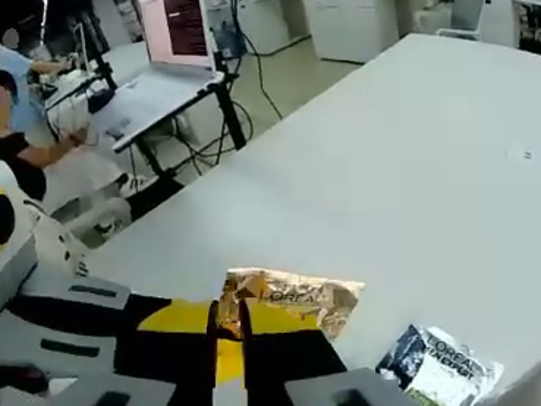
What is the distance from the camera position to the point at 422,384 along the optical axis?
0.23m

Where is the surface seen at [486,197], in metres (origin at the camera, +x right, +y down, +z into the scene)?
(0.304, 0.003, 0.360)

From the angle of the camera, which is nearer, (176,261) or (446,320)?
(446,320)

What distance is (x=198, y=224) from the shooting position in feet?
1.56

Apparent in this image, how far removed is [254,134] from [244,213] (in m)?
1.74

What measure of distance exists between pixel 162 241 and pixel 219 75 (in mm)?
344

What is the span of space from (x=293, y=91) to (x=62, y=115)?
182.5 cm

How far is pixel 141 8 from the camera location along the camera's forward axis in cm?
65.8

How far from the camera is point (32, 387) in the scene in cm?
8.3

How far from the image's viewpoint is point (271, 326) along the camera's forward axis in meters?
0.09

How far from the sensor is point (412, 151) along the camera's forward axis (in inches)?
18.63

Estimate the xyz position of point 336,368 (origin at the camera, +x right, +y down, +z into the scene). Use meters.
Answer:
(0.018, 0.043, 0.071)

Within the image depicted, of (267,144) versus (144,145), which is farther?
(144,145)

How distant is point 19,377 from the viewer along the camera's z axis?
0.267 feet

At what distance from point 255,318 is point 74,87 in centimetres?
138.8

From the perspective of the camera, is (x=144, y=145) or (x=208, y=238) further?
(x=144, y=145)

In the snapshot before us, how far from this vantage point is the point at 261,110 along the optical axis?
2385 millimetres

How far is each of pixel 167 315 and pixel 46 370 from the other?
0.204ft

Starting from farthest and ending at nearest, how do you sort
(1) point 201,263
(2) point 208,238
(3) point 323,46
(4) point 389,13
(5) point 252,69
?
(5) point 252,69 → (3) point 323,46 → (4) point 389,13 → (2) point 208,238 → (1) point 201,263

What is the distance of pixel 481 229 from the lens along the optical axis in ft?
1.08

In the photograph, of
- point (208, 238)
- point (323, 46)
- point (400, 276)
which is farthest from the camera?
point (323, 46)

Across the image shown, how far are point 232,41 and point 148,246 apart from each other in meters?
3.81

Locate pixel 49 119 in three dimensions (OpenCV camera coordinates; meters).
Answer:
(-1.287, -0.461, 1.430)
